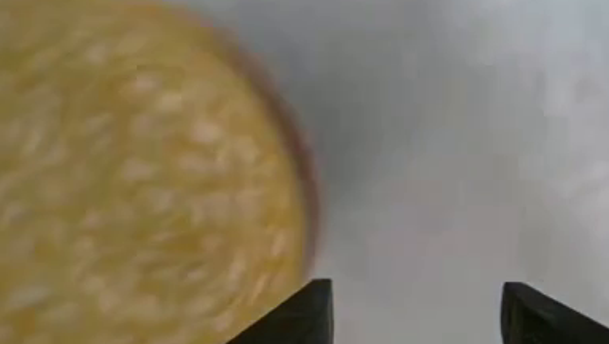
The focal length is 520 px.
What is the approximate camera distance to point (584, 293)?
209mm

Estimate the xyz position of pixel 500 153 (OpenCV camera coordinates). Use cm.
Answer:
(7.8, -0.7, 19.9)

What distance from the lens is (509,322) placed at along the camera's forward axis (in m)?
0.093

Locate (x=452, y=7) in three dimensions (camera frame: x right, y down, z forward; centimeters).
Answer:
(5.4, -6.0, 18.8)

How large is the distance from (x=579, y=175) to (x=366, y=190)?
8.6 centimetres

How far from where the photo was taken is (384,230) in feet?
0.703

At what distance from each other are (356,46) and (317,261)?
0.299 feet

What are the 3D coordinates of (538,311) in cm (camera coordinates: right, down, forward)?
(4.0, 2.4, 8.2)

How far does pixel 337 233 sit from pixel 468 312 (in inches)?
2.72

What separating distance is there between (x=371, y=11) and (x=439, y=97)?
0.041 metres

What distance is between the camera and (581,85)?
187 mm

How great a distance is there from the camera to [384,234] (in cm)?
21.5

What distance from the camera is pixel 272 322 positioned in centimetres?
8.2

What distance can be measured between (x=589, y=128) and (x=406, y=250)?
0.088 m

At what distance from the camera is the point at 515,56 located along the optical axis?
188mm

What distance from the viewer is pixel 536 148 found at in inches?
7.71

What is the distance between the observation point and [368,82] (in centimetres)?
19.9

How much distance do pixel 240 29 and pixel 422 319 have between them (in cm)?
14.3
